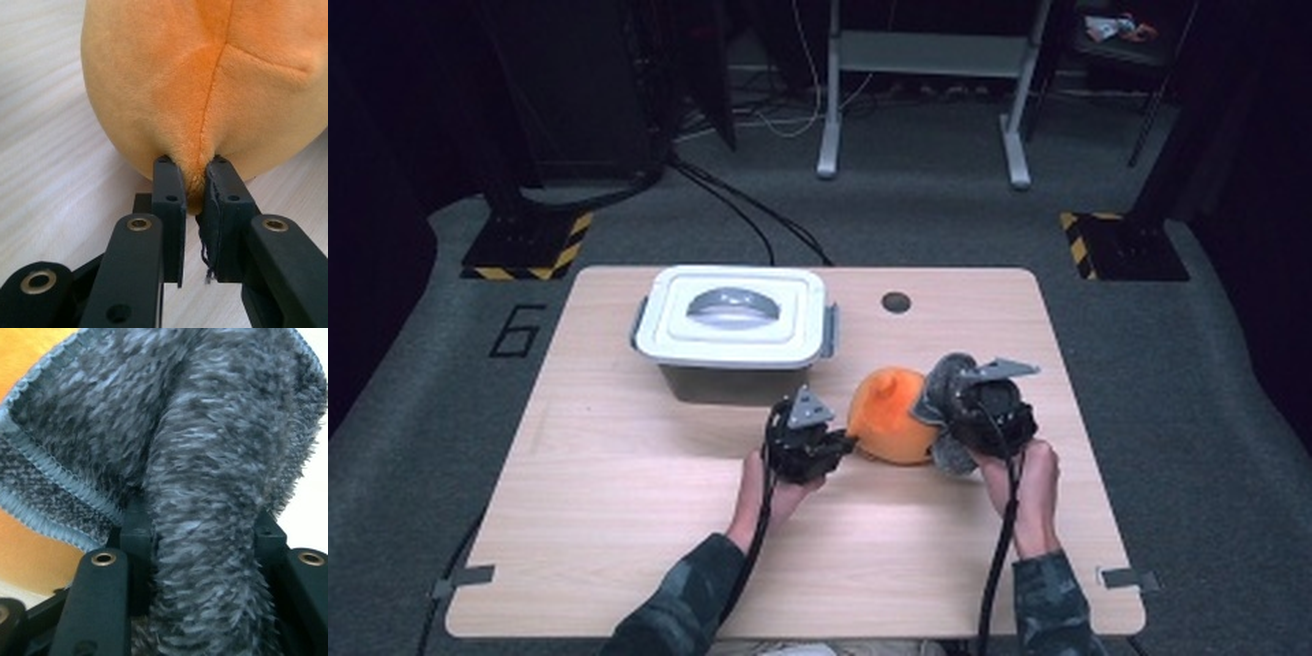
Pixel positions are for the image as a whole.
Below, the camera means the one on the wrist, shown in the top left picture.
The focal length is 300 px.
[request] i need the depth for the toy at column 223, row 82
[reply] about 8.8 cm
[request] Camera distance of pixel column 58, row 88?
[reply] about 20.7 cm
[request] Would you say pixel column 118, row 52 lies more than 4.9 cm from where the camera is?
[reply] yes
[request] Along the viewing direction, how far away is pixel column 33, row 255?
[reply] about 13.8 cm
